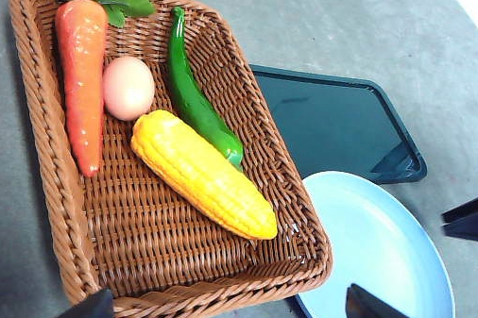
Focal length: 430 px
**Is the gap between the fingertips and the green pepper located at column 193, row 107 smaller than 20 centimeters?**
no

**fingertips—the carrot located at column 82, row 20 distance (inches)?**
11.1 inches

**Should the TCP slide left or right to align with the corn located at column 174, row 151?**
left

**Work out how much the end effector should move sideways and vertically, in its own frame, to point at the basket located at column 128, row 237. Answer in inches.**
left 3.0 inches, down 2.7 inches

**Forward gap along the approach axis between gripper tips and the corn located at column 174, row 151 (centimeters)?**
20.5 centimeters

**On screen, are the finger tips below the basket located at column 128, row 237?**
yes

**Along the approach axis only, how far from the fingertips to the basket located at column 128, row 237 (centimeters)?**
17.9 centimeters

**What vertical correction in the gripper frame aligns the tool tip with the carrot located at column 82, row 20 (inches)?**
up 3.2 inches

